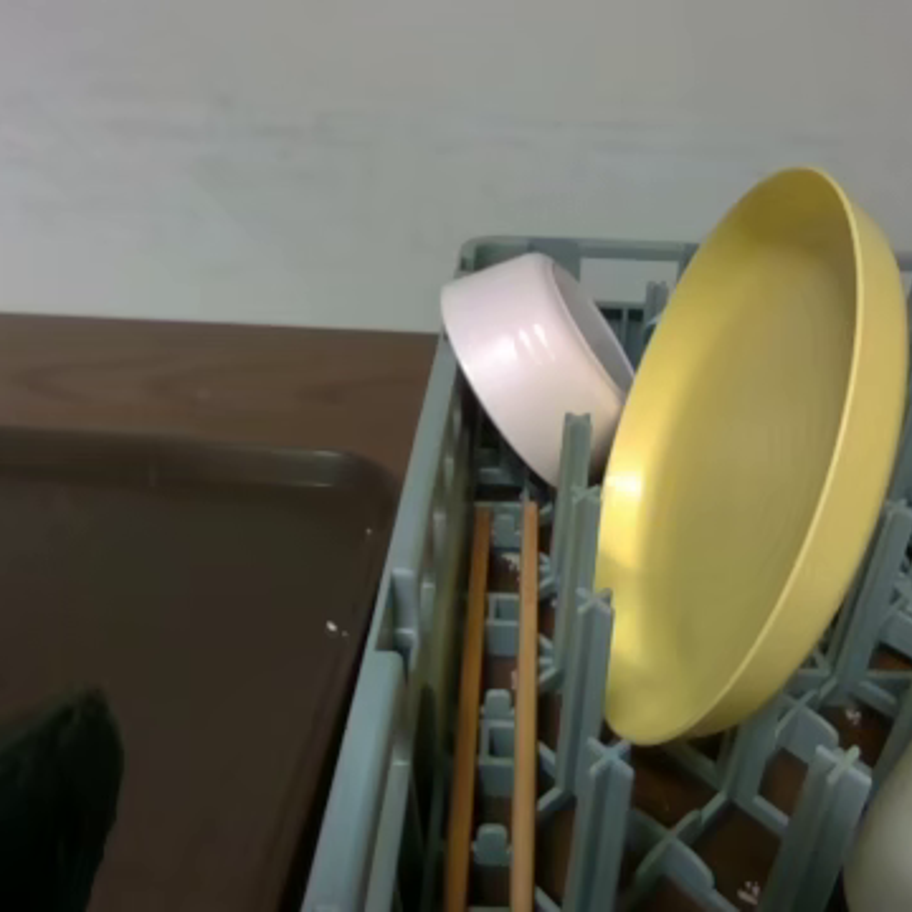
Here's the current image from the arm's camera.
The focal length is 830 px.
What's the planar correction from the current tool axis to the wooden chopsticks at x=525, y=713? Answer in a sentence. Move the gripper 0.6 cm to the right and 13.1 cm down.
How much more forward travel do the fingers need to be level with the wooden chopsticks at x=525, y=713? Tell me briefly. About 15.2 cm.
